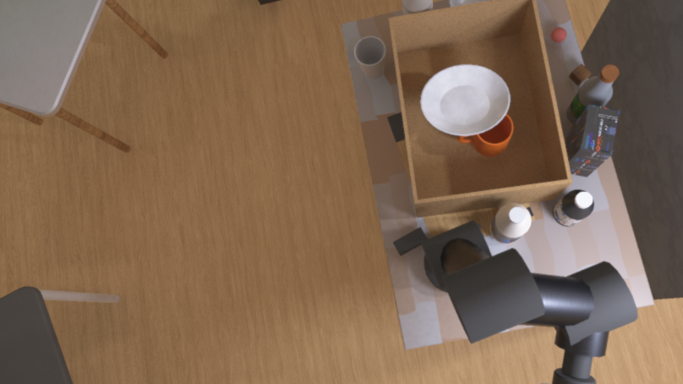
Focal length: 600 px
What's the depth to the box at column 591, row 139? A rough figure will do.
4 ft
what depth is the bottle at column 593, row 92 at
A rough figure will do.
4 ft
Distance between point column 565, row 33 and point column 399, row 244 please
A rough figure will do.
2 ft
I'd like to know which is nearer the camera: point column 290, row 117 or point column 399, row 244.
point column 399, row 244
